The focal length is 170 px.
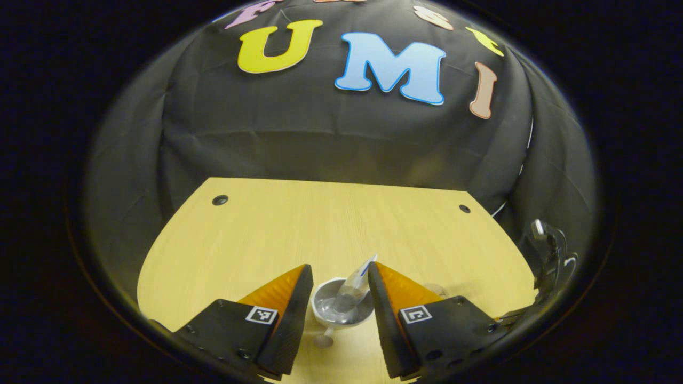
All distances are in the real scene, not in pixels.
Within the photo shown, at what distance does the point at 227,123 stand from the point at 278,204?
44.5 cm

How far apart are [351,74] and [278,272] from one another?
678 mm

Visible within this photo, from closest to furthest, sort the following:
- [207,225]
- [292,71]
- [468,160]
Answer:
[207,225]
[292,71]
[468,160]

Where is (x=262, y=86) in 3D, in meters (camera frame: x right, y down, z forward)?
(-0.286, -0.444, 0.442)

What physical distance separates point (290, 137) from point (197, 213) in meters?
0.436

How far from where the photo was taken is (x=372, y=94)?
482 mm

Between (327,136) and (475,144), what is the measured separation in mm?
661

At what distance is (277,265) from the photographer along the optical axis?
295 millimetres

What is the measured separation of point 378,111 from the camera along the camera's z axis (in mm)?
517

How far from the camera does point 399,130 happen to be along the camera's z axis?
554 millimetres

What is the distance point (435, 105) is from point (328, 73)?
409 millimetres

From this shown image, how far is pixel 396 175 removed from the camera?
66.0 centimetres

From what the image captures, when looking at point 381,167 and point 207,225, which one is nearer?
point 207,225

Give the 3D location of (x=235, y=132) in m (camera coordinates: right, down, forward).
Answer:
(-0.421, -0.278, 0.529)

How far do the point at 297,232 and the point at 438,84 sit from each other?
0.736m

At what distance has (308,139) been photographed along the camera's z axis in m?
0.576

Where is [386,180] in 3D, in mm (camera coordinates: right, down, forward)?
(184, -63, 672)

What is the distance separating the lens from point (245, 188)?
512 mm

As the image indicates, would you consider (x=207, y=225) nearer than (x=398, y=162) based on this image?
Yes

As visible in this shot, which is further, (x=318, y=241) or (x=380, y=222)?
(x=380, y=222)

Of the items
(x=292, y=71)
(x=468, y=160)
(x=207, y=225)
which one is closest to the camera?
(x=207, y=225)

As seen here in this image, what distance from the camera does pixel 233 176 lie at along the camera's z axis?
24.94 inches

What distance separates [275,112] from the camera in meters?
0.510
